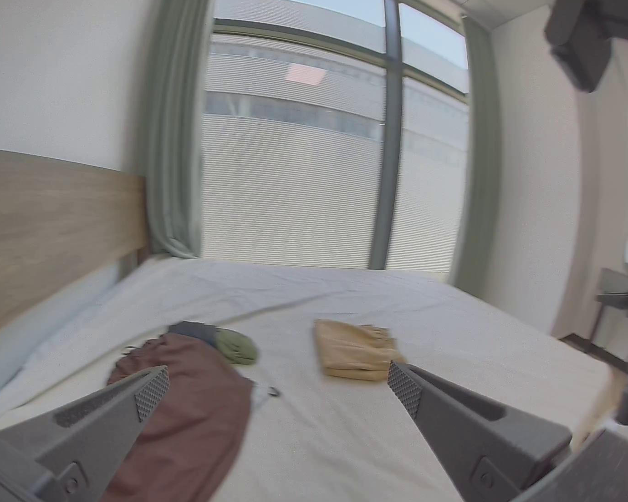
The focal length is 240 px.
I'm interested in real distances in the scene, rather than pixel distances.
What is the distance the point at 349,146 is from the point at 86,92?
1.599 meters

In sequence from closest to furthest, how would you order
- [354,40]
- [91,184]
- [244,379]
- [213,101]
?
[244,379] → [91,184] → [213,101] → [354,40]

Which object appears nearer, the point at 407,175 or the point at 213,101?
the point at 213,101

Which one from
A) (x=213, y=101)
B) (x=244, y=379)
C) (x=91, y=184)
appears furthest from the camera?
(x=213, y=101)

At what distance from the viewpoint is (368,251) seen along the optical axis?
74.10 inches

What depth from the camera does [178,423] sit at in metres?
0.289

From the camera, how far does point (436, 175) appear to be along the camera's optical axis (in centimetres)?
182.9

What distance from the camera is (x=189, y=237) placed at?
1280 millimetres

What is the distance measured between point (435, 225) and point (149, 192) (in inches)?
82.09

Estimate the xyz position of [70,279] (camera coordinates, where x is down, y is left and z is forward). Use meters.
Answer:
(0.093, 0.754, 0.492)

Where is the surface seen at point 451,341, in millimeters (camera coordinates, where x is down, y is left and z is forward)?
(320, -506, 776)

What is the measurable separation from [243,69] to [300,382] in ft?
5.870

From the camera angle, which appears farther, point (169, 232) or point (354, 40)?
point (354, 40)

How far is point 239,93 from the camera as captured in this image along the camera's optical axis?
4.355 feet

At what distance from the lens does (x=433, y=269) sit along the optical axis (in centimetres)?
197.0

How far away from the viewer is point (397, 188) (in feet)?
5.545

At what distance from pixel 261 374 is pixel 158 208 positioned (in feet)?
3.573

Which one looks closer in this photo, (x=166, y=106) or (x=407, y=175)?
(x=166, y=106)

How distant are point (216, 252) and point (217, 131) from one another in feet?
2.652

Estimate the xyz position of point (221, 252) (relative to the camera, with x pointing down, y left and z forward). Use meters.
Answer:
(0.009, 0.617, 1.488)

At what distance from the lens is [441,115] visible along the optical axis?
179.5cm

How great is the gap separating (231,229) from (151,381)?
151.1cm

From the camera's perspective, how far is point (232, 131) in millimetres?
1366
